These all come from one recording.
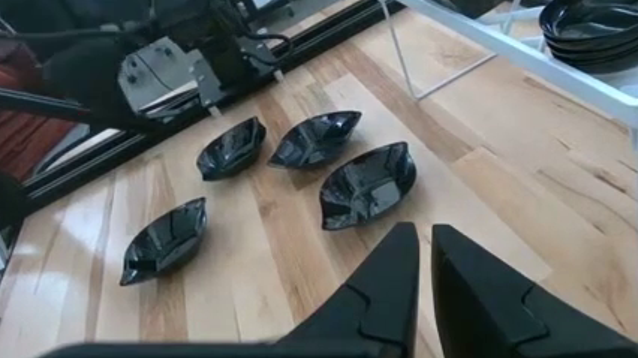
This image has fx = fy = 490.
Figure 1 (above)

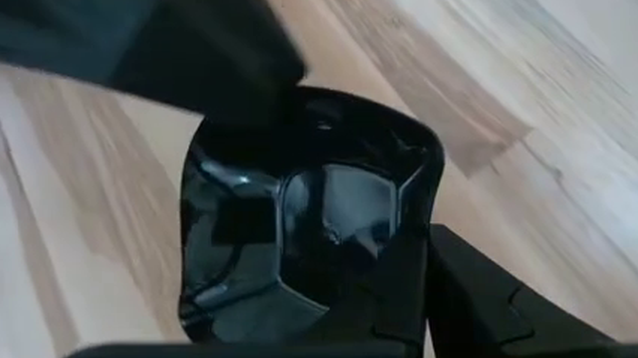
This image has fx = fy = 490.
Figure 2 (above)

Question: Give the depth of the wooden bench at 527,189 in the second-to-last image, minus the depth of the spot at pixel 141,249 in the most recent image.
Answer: 55 mm

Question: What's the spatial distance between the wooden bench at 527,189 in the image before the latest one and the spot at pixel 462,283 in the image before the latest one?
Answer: roughly 311 mm

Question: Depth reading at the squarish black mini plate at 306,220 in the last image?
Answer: roughly 119 mm

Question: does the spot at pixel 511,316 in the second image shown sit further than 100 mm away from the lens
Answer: no

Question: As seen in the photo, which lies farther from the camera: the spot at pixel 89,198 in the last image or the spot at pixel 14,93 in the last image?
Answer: the spot at pixel 14,93 in the last image

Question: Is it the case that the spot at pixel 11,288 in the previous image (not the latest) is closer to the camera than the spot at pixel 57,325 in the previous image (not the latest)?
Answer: no

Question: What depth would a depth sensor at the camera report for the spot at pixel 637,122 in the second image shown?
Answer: roughly 205 mm

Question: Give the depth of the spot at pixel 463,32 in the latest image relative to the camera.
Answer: roughly 251 mm

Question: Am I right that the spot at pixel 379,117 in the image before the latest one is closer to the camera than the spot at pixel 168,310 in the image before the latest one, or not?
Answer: no

